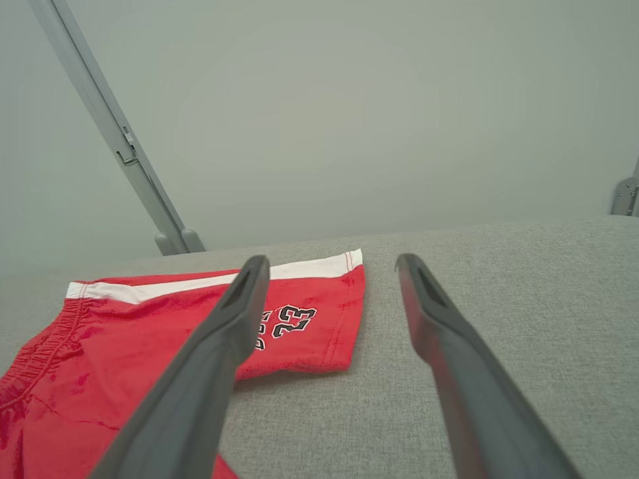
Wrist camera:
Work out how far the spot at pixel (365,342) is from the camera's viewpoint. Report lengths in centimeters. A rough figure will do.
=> 24cm.
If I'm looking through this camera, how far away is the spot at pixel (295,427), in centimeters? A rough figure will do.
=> 20cm.
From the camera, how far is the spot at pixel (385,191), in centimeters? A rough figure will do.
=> 62cm.
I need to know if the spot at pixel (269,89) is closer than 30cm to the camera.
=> No.
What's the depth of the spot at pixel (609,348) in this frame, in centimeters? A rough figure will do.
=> 19cm.
